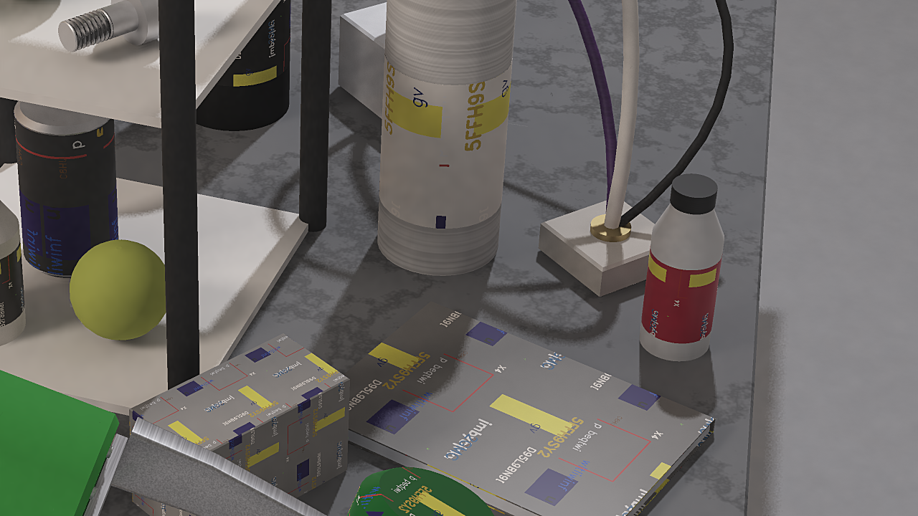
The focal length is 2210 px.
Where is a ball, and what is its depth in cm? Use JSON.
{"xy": [119, 289], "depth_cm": 143.1}
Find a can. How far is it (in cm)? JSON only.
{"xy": [64, 185], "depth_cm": 148.4}
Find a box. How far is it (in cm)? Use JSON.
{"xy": [261, 417], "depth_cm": 130.7}
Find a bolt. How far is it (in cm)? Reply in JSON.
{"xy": [112, 24], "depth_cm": 133.1}
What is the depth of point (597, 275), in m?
1.548
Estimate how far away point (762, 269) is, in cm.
324.6
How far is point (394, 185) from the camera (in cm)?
154.5
